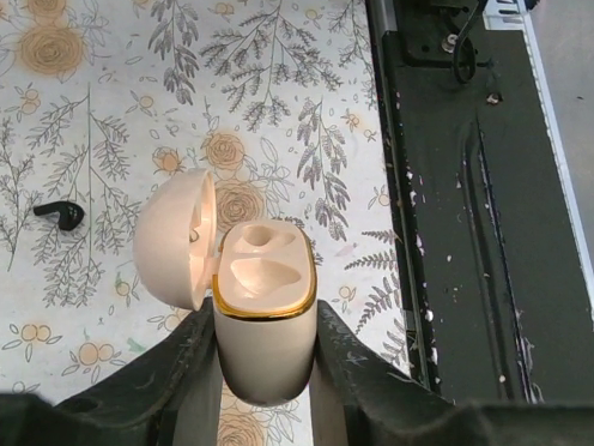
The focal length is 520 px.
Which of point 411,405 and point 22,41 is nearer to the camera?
point 411,405

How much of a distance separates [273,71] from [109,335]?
0.218 m

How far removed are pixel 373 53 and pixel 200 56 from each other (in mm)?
137

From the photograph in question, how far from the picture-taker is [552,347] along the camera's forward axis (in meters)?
0.345

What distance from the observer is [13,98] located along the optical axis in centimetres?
33.8

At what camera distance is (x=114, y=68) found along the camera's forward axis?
1.181 feet

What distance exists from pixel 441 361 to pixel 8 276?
273mm

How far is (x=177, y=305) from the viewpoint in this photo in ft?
0.342

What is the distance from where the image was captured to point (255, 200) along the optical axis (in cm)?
34.6

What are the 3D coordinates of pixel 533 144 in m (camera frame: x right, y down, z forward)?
(0.178, -0.059, 0.400)

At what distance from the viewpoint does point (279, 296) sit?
0.105 meters

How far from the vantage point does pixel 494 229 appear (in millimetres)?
370

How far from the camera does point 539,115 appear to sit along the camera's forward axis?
0.410m

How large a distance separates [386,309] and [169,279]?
0.253 m

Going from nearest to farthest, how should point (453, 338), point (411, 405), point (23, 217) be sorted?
1. point (411, 405)
2. point (23, 217)
3. point (453, 338)

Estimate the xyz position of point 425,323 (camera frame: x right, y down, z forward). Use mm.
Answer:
(84, 66, 338)

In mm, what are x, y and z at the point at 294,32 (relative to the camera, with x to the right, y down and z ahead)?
(-3, -144, 399)

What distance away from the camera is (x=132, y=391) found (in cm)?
7.8

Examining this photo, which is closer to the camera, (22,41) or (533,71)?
(22,41)

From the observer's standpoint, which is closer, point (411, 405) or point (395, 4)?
point (411, 405)

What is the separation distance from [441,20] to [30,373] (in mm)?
386

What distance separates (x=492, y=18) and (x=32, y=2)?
0.358m

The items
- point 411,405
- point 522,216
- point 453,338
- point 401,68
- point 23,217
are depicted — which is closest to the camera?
point 411,405
